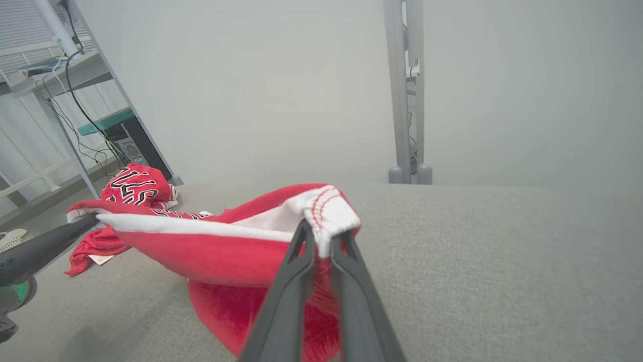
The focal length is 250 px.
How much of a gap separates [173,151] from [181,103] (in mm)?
254

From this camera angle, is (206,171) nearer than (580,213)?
No

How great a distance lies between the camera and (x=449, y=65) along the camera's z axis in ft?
1.845

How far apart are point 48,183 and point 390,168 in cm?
249.4

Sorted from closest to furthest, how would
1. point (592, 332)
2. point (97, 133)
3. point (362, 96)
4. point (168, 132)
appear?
point (592, 332), point (362, 96), point (168, 132), point (97, 133)

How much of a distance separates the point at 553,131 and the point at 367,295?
696 millimetres

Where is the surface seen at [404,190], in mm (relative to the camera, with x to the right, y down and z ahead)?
(129, 15, 393)

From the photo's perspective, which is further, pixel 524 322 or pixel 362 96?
pixel 362 96

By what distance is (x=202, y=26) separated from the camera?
0.713 m

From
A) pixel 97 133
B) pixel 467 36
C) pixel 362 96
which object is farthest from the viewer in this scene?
pixel 97 133

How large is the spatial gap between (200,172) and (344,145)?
0.655 meters

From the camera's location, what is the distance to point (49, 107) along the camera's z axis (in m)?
1.242

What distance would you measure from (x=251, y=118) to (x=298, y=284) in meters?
0.811

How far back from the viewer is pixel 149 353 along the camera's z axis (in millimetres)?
235

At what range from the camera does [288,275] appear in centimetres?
7.0

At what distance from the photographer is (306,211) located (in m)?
0.098

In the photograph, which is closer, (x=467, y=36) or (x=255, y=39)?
(x=467, y=36)

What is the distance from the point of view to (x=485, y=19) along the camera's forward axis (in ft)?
1.634

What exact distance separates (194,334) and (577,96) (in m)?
0.756

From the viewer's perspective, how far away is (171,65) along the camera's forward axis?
82.0cm

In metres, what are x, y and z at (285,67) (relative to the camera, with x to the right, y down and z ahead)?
(-0.096, -0.297, 0.691)

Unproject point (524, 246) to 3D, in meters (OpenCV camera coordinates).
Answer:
(0.210, 0.067, 0.253)

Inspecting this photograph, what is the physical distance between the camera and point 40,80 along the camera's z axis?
106.5cm
